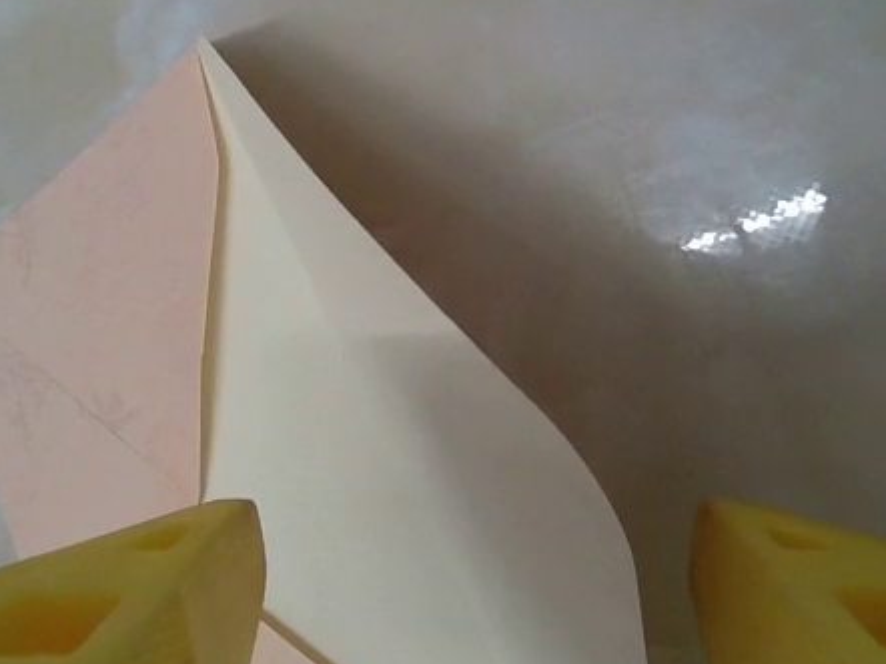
Need the left-right offset of the envelope @ (71, 334) wrt the fingertips.
=> Left: 0.084 meters
What's the approach distance from the fingertips to the envelope @ (71, 334)?
=> ~0.070 meters
